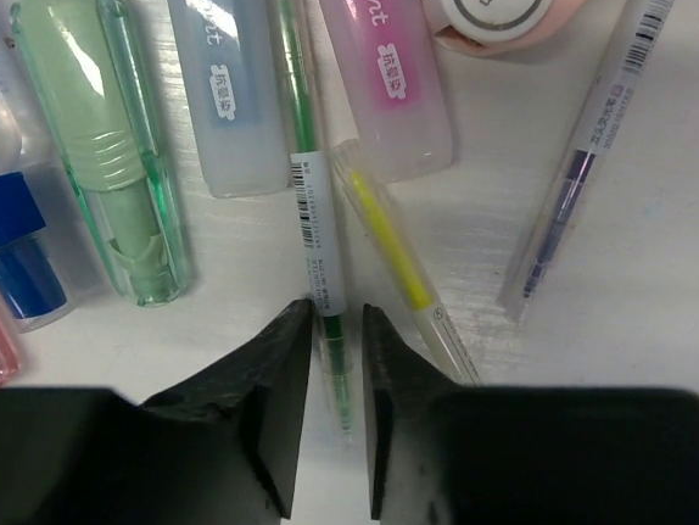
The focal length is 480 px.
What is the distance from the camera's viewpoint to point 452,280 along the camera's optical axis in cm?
14.9

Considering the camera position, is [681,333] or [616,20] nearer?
[616,20]

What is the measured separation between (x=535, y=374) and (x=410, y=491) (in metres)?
0.125

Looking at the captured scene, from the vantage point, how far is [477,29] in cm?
10.3

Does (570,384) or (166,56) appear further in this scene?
(570,384)

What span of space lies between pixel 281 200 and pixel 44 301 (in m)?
0.072

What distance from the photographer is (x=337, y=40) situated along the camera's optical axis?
12.0 centimetres

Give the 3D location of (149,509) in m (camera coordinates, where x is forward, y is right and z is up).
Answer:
(0.045, -0.019, -0.023)

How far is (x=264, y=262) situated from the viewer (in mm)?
147

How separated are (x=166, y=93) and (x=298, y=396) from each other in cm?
9.0

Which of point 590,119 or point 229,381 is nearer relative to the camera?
point 229,381

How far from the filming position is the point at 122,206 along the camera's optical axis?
0.132m

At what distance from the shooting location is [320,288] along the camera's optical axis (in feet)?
0.469

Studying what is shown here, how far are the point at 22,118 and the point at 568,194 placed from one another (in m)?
0.152

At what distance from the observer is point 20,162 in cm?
12.8

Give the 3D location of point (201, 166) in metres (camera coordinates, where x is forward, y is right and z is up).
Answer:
(0.131, -0.040, 0.026)

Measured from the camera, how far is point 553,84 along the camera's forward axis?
0.130 meters
